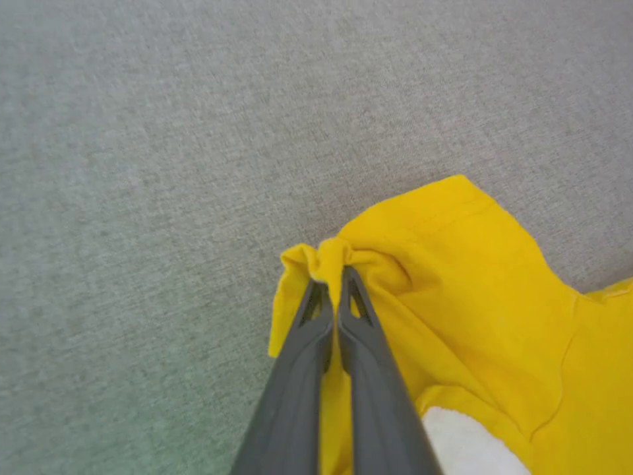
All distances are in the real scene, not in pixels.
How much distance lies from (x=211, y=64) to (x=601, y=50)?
26.5 centimetres

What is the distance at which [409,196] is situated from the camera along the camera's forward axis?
0.433 ft

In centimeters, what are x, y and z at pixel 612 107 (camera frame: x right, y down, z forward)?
(19.4, -8.6, 18.9)

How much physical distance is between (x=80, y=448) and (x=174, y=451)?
0.027 meters

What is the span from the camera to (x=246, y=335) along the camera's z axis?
118mm

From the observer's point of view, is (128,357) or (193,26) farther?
(193,26)

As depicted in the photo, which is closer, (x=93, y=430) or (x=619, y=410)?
(x=93, y=430)

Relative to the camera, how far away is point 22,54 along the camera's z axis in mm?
136

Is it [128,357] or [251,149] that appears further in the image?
[251,149]

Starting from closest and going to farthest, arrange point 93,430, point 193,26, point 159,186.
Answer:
point 93,430
point 159,186
point 193,26

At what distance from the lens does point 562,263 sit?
0.147 m

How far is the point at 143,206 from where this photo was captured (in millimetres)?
125

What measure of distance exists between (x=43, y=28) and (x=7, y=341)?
0.128m

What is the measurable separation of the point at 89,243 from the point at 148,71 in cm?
7.6

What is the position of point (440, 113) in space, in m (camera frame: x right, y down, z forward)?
(0.063, -0.063, 0.159)

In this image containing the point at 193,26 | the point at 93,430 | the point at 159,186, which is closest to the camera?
the point at 93,430

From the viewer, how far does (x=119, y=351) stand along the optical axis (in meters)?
0.111

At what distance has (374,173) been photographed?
0.469 feet

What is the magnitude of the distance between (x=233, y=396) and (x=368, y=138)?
0.117 meters

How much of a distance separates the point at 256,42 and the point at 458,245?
13.2cm

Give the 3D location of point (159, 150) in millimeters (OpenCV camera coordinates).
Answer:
(-61, -34, 132)

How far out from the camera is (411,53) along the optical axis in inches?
6.64

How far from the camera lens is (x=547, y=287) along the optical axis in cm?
13.6
